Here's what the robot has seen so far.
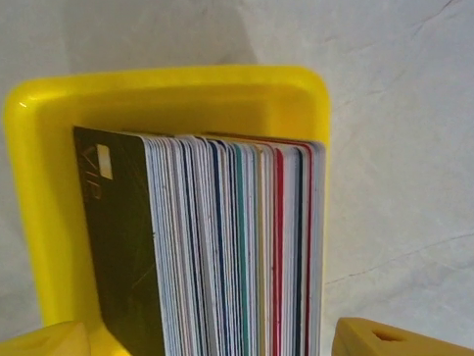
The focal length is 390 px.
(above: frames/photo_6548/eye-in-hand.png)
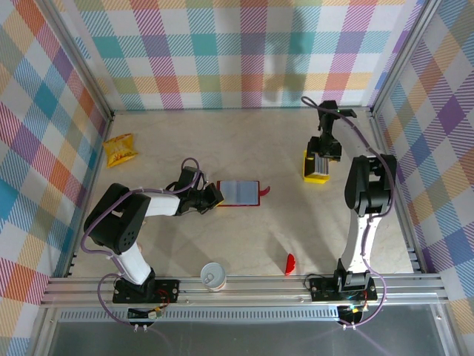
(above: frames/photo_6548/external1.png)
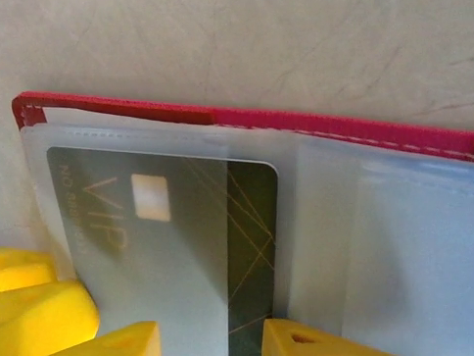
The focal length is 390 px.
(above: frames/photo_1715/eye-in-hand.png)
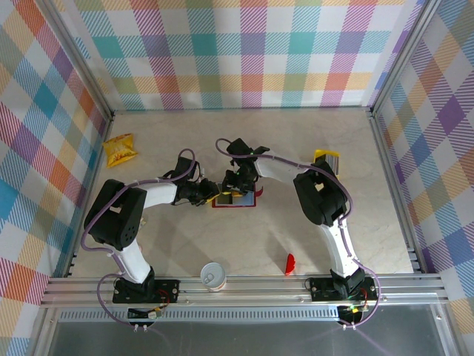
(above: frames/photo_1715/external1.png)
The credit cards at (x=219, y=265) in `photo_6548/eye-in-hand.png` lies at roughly 4.4 in from the camera.
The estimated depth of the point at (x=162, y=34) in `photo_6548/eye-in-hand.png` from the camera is 5.6 in.
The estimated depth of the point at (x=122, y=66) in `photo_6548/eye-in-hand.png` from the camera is 5.6 in.
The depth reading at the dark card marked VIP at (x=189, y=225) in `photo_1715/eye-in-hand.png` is 3.4 in.
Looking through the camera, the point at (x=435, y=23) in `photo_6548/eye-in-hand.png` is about 5.9 in away.
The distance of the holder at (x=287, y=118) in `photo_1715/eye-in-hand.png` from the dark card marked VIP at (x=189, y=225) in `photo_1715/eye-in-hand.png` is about 1.3 in.
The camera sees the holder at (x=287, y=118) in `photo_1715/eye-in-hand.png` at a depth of 2.9 in.
